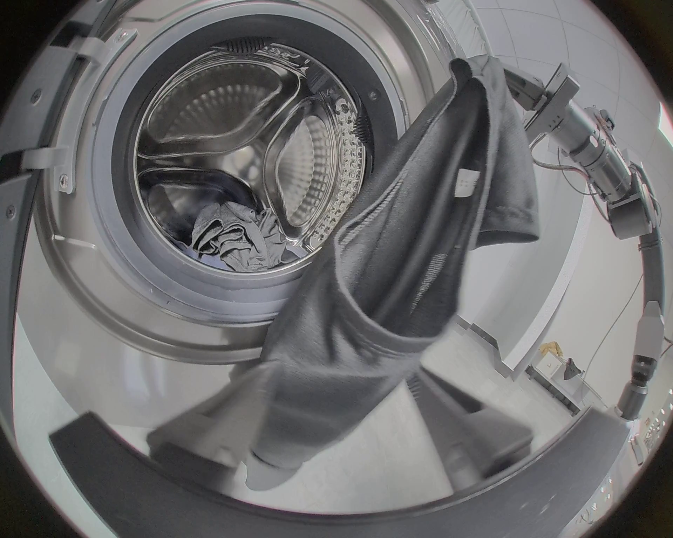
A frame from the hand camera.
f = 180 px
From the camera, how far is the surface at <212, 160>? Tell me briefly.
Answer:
It's about 0.295 meters away.
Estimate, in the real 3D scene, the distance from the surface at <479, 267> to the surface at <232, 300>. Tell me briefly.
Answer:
Just about 2.552 meters.
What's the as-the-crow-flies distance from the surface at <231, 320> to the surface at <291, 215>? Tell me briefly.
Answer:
I get 0.362 meters.
